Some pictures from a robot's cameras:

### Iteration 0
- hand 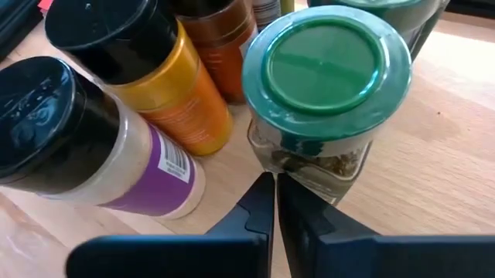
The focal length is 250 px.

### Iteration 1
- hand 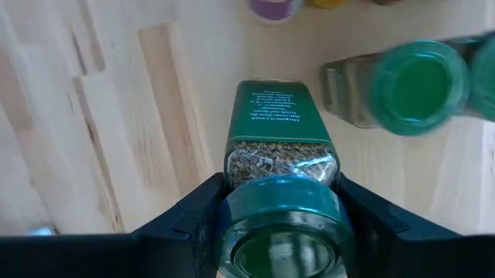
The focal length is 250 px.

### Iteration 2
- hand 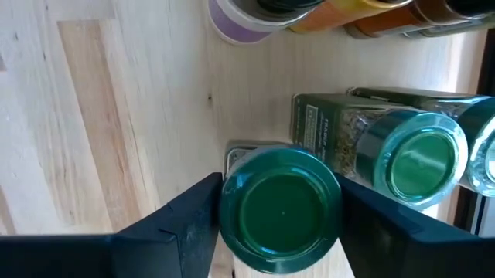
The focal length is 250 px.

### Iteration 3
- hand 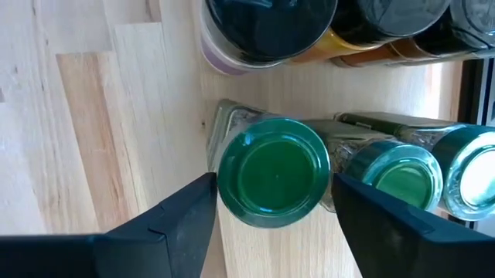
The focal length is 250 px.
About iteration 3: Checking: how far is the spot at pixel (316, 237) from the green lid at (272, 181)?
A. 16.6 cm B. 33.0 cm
A

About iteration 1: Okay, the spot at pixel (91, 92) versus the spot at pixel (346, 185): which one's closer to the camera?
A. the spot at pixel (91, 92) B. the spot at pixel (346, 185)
B

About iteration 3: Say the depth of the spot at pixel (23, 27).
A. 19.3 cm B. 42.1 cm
A

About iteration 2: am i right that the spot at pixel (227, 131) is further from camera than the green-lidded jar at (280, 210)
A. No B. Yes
B

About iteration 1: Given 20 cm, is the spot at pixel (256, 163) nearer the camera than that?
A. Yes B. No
A

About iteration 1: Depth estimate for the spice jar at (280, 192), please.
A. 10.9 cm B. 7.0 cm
B

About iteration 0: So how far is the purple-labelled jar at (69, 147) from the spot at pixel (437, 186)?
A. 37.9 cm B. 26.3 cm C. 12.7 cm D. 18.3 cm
D

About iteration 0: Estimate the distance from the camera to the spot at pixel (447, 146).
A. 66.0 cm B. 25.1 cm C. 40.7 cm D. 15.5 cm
D

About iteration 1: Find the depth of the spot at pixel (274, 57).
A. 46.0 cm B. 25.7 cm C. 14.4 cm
B

